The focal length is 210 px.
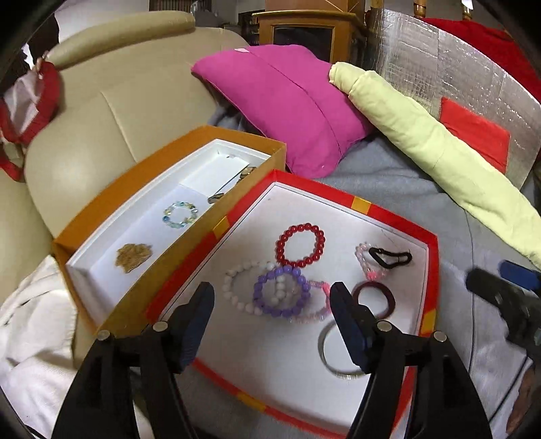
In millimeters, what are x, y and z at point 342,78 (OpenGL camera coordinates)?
(149, 317, -324)

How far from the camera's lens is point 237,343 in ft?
0.583

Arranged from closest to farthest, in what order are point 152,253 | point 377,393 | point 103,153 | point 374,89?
point 377,393 → point 152,253 → point 103,153 → point 374,89

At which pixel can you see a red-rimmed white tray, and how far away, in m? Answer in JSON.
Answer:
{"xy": [432, 256], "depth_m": 0.209}

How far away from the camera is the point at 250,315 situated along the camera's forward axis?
0.641 ft

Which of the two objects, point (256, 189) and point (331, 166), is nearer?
point (256, 189)

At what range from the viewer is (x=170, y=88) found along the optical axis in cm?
33.9

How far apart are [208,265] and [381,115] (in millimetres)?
410

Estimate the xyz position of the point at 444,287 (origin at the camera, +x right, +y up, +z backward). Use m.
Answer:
(0.241, -0.076, -0.203)

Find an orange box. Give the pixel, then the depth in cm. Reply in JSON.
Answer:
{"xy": [162, 256], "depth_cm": 18.0}

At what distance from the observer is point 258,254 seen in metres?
0.242

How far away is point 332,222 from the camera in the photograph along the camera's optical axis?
0.270 metres

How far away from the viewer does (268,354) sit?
17.0 cm

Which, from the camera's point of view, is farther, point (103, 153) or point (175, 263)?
point (103, 153)

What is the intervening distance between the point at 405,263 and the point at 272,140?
0.882 feet

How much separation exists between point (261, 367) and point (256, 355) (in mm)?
13

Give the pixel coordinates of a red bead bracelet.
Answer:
(301, 245)

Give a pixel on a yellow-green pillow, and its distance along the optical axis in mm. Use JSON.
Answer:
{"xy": [439, 158], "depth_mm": 302}

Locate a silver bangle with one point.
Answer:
[333,354]

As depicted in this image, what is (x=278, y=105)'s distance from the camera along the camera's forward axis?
1.060 ft

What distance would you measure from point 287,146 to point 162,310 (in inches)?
12.05

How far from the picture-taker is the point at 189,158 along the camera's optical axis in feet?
1.051

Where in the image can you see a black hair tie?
[389, 258]
